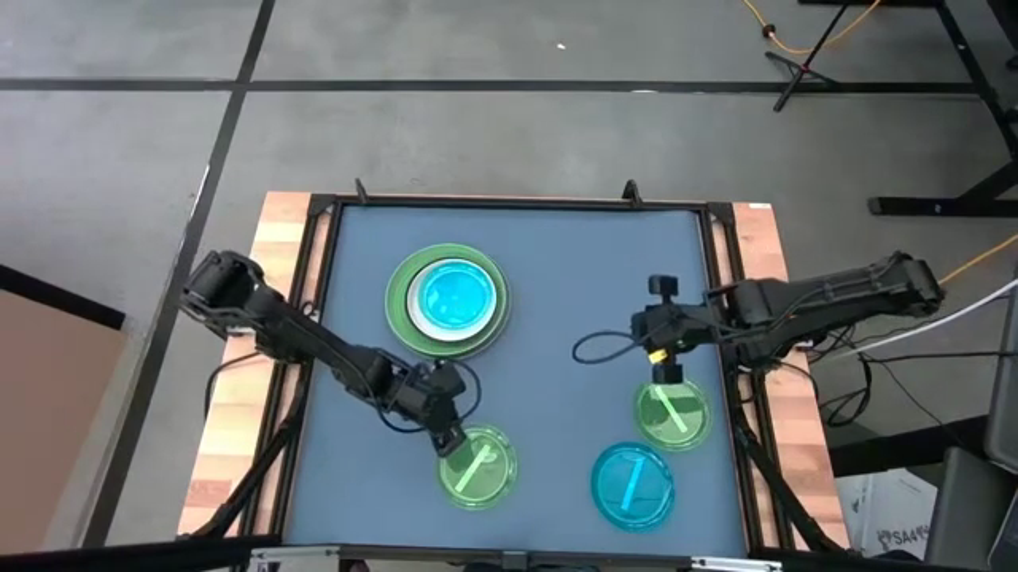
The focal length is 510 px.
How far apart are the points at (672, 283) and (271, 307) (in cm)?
61.9
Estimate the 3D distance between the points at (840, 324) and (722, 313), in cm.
24.8
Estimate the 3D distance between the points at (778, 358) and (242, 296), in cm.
89.5
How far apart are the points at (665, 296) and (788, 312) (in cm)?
20.0
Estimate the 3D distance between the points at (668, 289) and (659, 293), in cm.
2.0
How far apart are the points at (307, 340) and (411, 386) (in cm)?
17.2
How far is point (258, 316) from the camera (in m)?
0.663
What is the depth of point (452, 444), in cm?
83.5
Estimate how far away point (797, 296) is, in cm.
69.1
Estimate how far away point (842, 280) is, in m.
0.689
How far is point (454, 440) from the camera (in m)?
0.834
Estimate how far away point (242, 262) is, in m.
0.694
